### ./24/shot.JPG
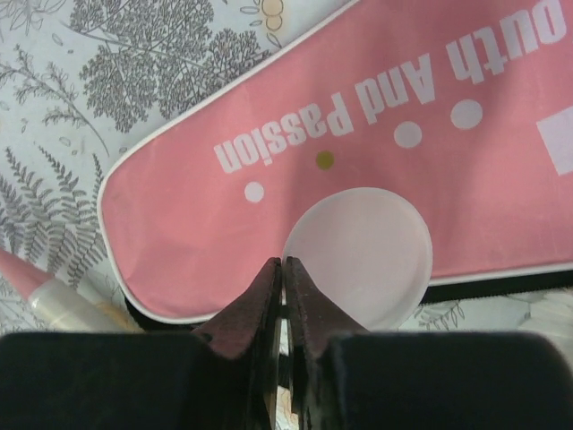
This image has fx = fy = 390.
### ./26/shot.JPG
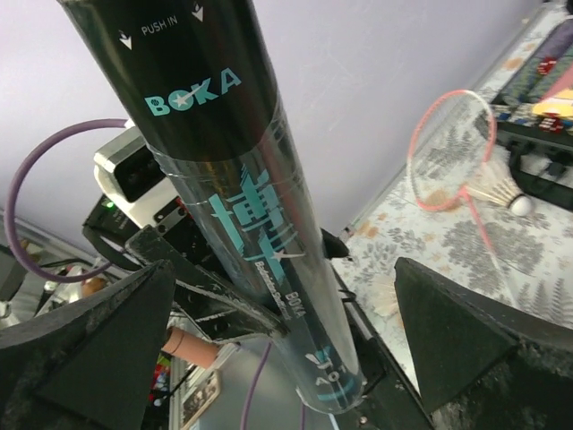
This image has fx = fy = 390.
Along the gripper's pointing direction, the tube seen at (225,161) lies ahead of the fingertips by 4.3 centimeters.
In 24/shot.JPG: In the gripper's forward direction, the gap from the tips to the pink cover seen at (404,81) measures 6.6 centimeters.
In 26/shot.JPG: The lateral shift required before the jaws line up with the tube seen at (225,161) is 2.5 centimeters left.
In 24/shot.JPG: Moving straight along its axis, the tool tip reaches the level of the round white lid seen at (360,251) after 0.7 centimeters.
